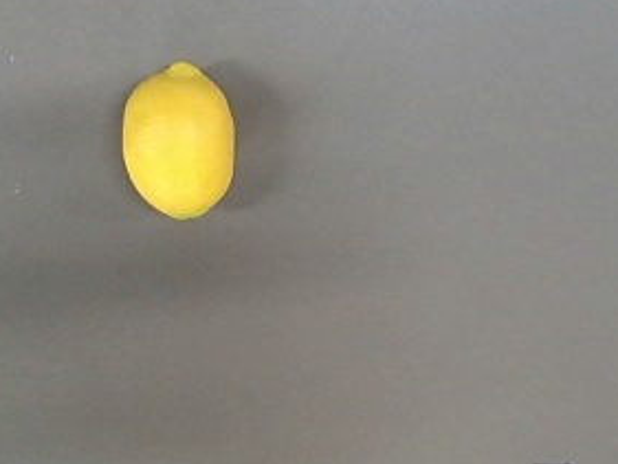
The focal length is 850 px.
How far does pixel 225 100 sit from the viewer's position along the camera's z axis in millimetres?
497

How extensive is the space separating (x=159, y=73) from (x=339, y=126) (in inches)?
4.52

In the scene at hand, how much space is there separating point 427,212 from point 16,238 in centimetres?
26.3

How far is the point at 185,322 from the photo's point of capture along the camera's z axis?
0.57 m

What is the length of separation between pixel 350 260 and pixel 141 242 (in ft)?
0.44

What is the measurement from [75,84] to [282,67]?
0.419ft

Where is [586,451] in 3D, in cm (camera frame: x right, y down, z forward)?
(19.1, 15.0, 58.9)

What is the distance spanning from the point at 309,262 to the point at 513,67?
178mm

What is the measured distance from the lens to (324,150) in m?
0.53

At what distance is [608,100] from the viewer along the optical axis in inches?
20.38

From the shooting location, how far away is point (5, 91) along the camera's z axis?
524mm

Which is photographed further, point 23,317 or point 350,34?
point 23,317

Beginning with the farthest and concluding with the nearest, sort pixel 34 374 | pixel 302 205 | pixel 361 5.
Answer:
1. pixel 34 374
2. pixel 302 205
3. pixel 361 5

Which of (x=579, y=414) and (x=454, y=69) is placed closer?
(x=454, y=69)

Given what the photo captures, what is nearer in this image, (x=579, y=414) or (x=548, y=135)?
(x=548, y=135)

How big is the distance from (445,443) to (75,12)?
371mm

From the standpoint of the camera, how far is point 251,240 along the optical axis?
1.803 ft

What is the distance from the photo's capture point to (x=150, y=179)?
48.0 cm

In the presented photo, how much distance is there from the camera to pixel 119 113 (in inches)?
20.75

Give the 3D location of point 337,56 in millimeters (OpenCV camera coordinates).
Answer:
(18, -108, 514)

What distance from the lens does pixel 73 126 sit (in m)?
0.53

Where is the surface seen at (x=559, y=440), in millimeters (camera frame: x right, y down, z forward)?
(172, 142, 587)

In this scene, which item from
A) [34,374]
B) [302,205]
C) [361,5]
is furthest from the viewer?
[34,374]
